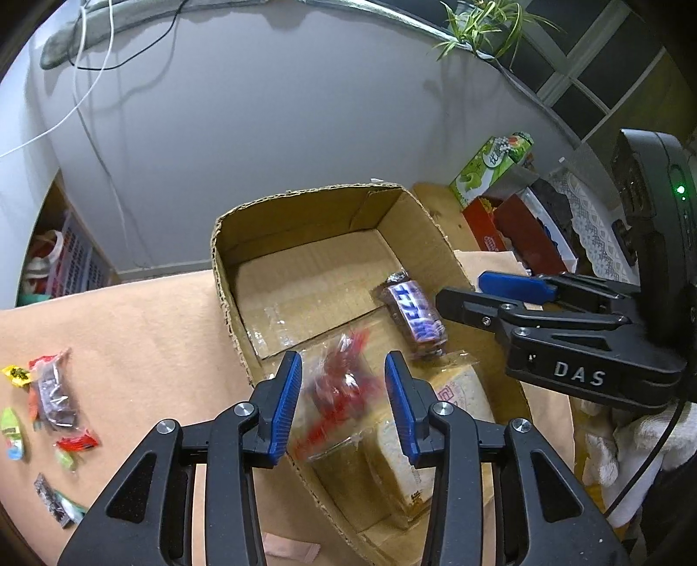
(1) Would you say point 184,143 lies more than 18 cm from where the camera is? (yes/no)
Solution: Yes
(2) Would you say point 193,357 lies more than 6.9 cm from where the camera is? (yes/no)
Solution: Yes
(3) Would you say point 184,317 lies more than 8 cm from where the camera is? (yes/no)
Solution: Yes
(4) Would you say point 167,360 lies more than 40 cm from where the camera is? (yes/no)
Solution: No
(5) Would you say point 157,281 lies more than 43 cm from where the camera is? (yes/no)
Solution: No
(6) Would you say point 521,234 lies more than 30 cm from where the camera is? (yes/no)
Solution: Yes
